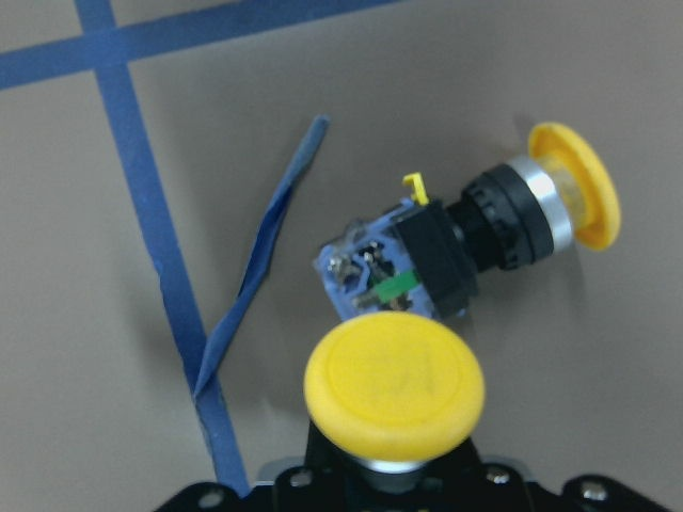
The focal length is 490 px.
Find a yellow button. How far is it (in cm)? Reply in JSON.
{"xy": [395, 381], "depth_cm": 12.0}
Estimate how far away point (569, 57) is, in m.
0.154
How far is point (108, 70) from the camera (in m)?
0.147
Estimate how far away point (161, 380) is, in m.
0.160
